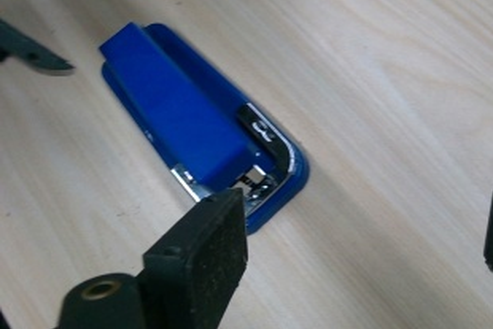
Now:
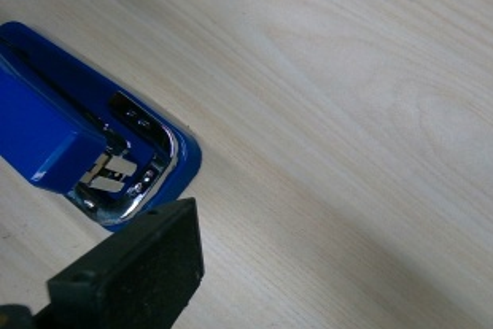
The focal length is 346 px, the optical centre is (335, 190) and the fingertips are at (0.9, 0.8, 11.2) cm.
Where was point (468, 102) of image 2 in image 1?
out of view
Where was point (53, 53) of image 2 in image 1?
[191, 57]
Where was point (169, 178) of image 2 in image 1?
[280, 189]
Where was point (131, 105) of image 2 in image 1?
[258, 119]
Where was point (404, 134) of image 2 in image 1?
out of view
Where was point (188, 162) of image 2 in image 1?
[298, 178]
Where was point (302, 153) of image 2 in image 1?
[405, 186]
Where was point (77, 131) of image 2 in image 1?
[244, 142]
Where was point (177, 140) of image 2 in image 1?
[294, 157]
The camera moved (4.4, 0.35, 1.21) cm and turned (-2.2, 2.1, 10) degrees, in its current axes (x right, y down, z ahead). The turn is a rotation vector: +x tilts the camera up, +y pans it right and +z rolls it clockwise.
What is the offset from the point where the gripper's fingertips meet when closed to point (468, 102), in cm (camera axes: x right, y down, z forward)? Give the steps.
In image 1: out of view, so can't triangulate
Estimated depth ≈ 16.5 cm
Right of the camera = (x − centre x) × depth ÷ focal length = (468 − 335) × 16.5 ÷ 346 = 6.3 cm
Down from the camera = (y − centre y) × depth ÷ focal length = (102 − 190) × 16.5 ÷ 346 = -4.2 cm
From the fingertips = (right, down, depth) − fingertips = (6.3, -4.2, 16.5) − (0.9, 0.8, 11.2) = (5.4, -5.0, 5.3) cm
Is that point where the fingertips would close? no
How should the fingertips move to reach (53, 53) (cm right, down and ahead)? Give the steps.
In image 1: (191, 57)
Lens distortion: small
Corrected for the turn = (191, 57) rotated by (2.2, -2.1, -10) degrees = (151, 68)
Disparity in x = 151 − 53 = 98 px
Pixels from centre = 151 − 335 = -184 px
Depth = (focal length × move right − pixels from centre × move ahead) ÷ disparity = (346 × 4.4 − (-184) × 1.21) ÷ 98 = (1522.4 − (-222.64)) ÷ 98 = 1745.04 ÷ 98 = 17.8 cm
Right of the camera ≈ -14.7 cm
Down from the camera ≈ -7.1 cm
From the fingertips = (right, down, depth) − fingertips = (-14.7, -7.1, 17.8) − (0.9, 0.8, 11.2) = (-15.6, -7.9, 6.6) cm
Is that point where the fingertips would close? no
